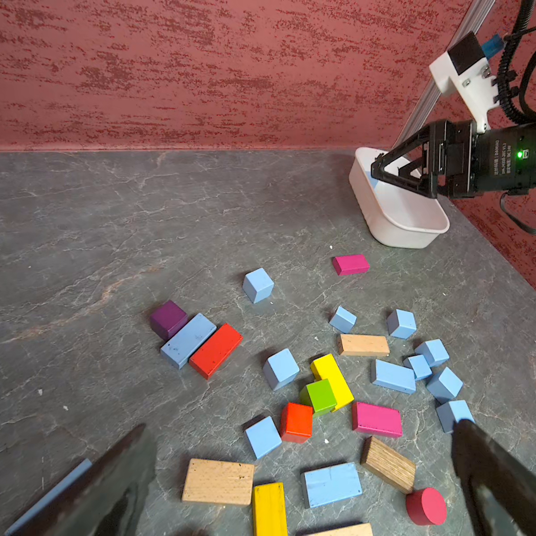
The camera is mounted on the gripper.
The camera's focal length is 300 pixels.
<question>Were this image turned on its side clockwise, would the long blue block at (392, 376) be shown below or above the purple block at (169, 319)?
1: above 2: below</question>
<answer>2</answer>
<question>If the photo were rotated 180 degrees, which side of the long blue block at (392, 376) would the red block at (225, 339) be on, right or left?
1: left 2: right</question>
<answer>2</answer>
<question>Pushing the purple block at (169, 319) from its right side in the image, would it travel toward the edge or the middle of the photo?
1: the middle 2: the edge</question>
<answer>2</answer>
